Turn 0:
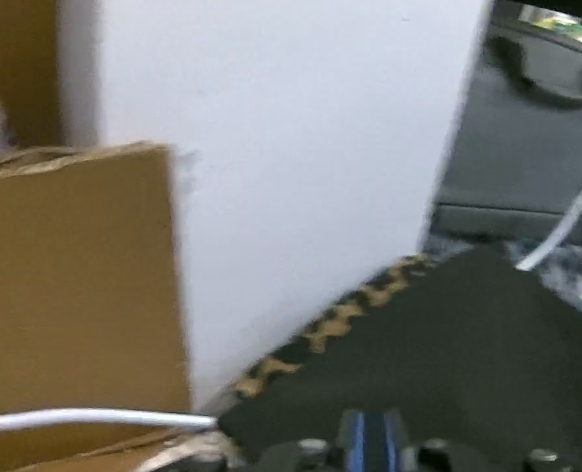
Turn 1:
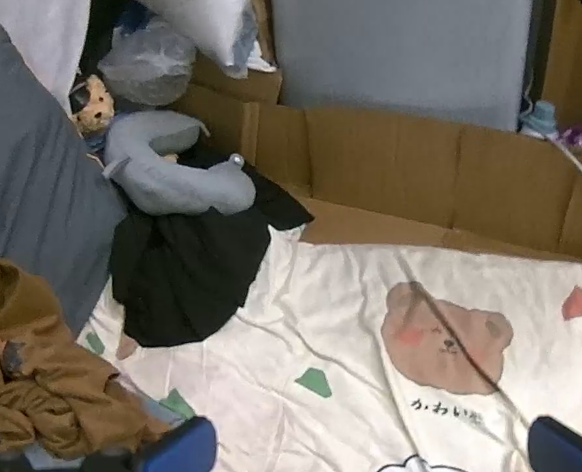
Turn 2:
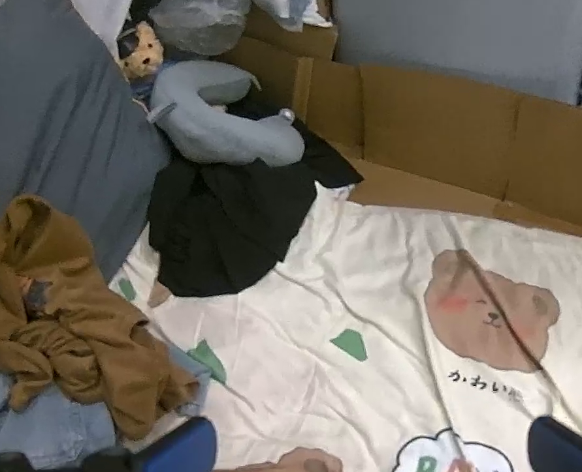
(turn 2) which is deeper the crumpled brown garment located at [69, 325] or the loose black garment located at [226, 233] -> the loose black garment
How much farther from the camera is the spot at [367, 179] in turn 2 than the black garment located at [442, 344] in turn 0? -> 0.662 m
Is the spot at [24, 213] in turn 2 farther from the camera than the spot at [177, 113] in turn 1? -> nope
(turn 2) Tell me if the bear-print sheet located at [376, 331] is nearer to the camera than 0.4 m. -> nope
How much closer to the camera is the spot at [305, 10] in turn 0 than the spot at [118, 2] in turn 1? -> 0.688 m
